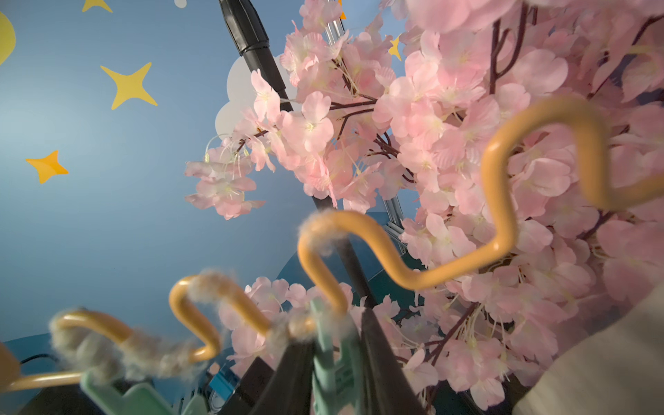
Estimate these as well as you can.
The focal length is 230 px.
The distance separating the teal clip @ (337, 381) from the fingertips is 22 mm.
